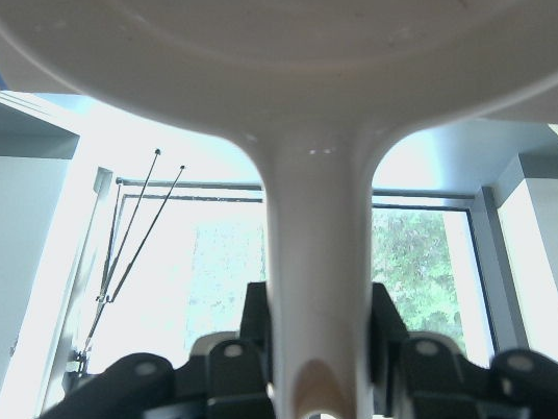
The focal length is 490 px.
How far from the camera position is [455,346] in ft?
0.364

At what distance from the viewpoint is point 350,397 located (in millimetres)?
126

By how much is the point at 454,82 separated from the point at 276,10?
0.226 ft

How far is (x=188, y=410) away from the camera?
10.1 centimetres

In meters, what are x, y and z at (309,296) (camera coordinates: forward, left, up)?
(0.127, -0.008, -0.023)

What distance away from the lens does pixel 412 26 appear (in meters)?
0.171

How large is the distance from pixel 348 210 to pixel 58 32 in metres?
0.104

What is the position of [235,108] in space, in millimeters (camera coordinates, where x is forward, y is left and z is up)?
(154, 14, 32)

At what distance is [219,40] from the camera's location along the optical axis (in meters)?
0.178

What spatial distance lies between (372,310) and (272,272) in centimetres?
3.0

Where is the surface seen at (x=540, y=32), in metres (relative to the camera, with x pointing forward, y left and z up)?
(0.145, -0.079, 0.054)

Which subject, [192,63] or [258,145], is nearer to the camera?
[258,145]

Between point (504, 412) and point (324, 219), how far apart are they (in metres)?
0.059

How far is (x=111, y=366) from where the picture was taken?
10.2 cm

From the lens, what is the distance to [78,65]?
0.146 metres

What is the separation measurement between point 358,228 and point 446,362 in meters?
0.042

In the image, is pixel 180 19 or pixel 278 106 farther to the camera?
pixel 180 19

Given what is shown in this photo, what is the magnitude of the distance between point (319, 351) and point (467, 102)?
8.3cm

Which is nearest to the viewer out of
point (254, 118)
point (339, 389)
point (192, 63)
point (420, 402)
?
point (420, 402)

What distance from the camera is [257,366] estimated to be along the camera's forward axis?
101 millimetres

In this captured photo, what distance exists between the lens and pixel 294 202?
132 mm

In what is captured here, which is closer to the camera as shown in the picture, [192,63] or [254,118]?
[254,118]

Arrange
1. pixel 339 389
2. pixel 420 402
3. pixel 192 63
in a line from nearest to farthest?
pixel 420 402 → pixel 339 389 → pixel 192 63
